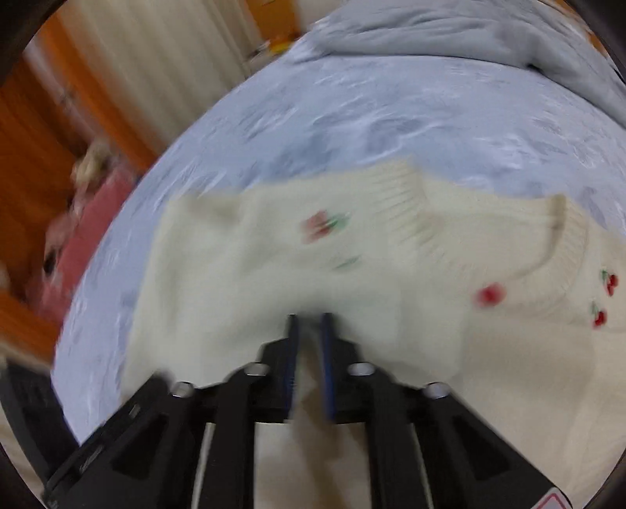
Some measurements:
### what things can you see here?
a cream knit top with cherries on it, a pale blue-grey bed cover, a black gripper, a light curtain and some pinkish things off to the left.

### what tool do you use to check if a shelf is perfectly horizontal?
a spirit level

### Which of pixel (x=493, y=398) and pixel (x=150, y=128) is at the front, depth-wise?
pixel (x=493, y=398)

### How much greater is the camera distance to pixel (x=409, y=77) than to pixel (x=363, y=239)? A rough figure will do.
6 inches

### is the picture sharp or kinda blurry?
kinda blurry

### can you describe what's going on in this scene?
a cream knit top with little red cherry designs is spread out on a bed with a pale blue-grey cover. a black two-fingered gripper reaches in from the bottom, right over the fabric. there's a light curtain, some orange-brown woodwork or fabric and a pinkish pile of stuff in the background.

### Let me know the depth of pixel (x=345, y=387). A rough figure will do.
3 inches

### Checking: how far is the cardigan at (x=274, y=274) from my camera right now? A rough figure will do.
6 inches

